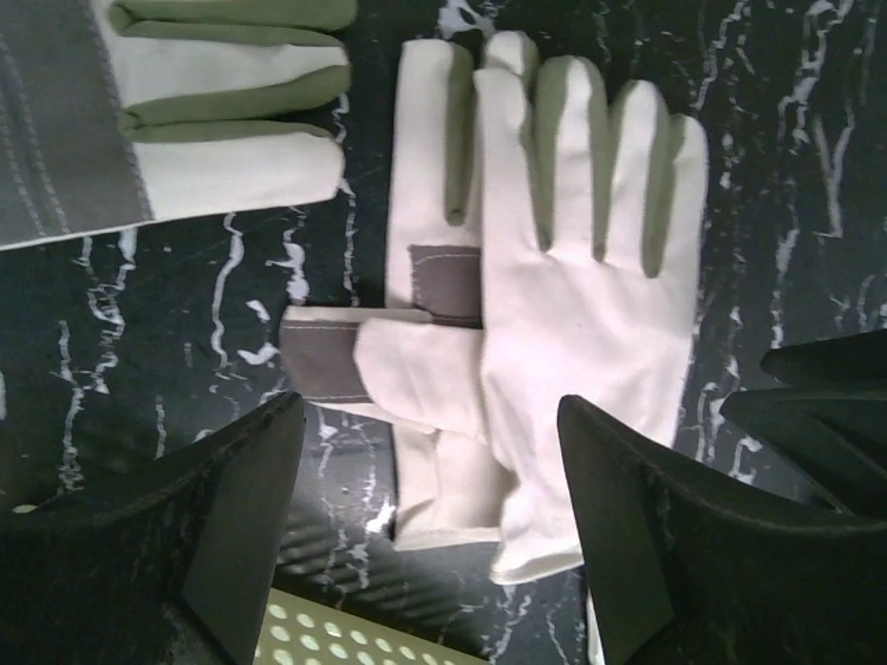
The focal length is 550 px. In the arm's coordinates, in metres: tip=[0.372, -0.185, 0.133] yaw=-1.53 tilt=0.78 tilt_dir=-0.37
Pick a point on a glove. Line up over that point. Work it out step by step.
Glove: pixel (140, 121)
Going straight down, the gripper lands at: (351, 344)
Offset right in the picture ≈ -0.078 m
Offset up in the picture ≈ 0.090 m
Picture right, in the arm's axes = (cos(yaw), sin(yaw)) = (cos(-1.53), sin(-1.53)) = (0.041, -0.999)
Picture up, in the arm's axes = (-sin(yaw), cos(yaw)) = (0.999, 0.041)
Move = offset right × picture right + offset up × picture up = -0.078 × (0.041, -0.999) + 0.090 × (0.999, 0.041) = (0.087, 0.082) m
Goal = tip + move = (0.372, -0.185) + (0.087, 0.082) = (0.459, -0.103) m
Distance to move = √(0.087² + 0.082²) = 0.120 m
Lined up before the move (within 0.02 m)? 0.120 ≥ 0.02, so no
